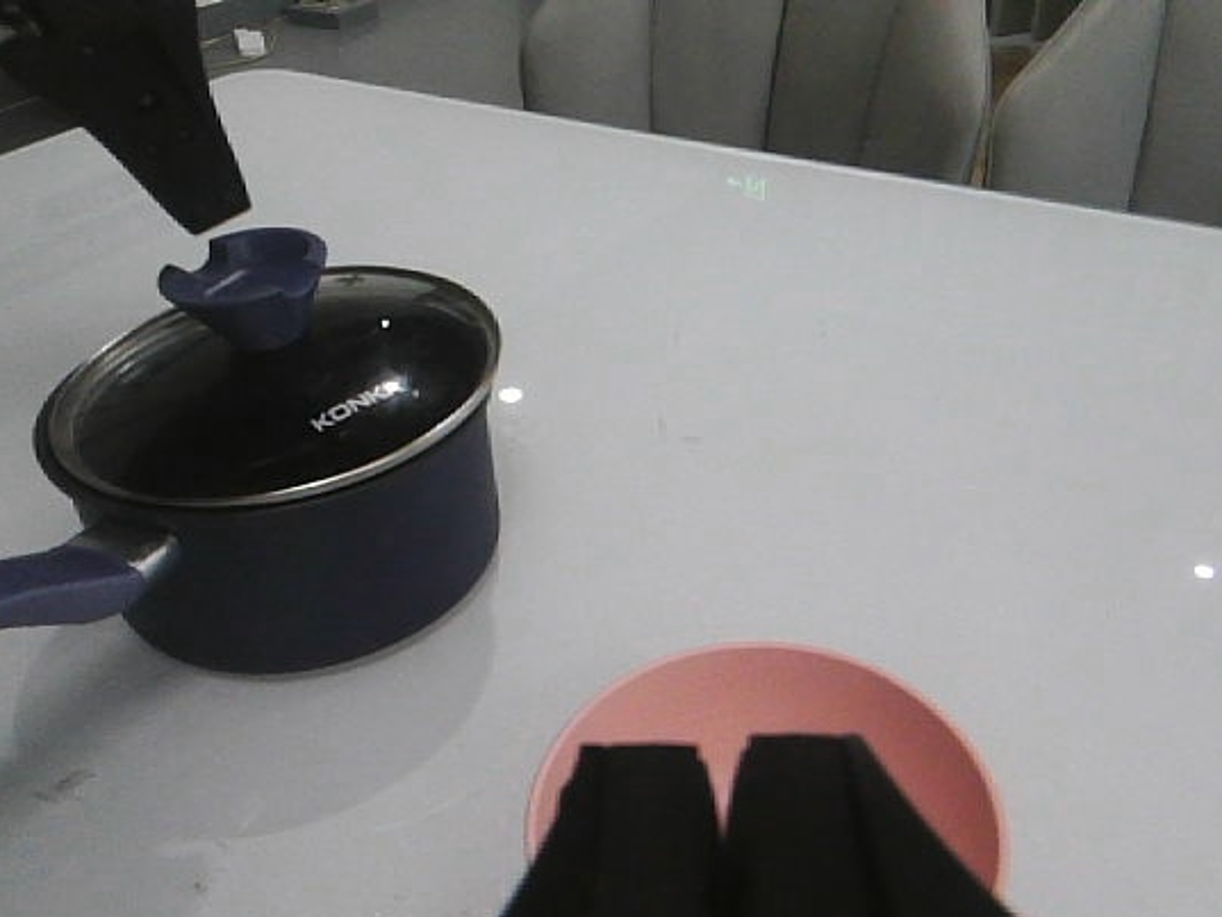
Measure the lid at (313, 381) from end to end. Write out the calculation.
Physical span ~ 17.2 cm
Edge pixels: (58, 460), (495, 326)
Span in pixels = sqrt((495 - 58)**2 + (460 - 326)**2) = 457 px
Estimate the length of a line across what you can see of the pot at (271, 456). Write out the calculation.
Physical span ~ 17.1 cm
Edge pixels: (219, 667), (284, 228)
Span in pixels = sqrt((284 - 219)**2 + (667 - 228)**2) = 444 px
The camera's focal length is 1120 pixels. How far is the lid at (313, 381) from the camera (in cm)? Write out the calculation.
Distance from the camera = focal length * physical span / span in pixels = 1120 * 17.2 / 457 = 42.2 cm
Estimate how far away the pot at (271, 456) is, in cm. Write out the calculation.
Distance from the camera = focal length * physical span / span in pixels = 1120 * 17.1 / 444 = 43.1 cm
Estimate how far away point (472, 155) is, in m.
0.914
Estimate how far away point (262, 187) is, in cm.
85.6
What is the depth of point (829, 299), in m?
0.704
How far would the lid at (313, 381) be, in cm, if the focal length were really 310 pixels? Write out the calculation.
Distance from the camera = focal length * physical span / span in pixels = 310 * 17.2 / 457 = 11.7 cm
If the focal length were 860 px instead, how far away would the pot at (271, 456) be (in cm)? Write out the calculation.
Distance from the camera = focal length * physical span / span in pixels = 860 * 17.1 / 444 = 33.1 cm
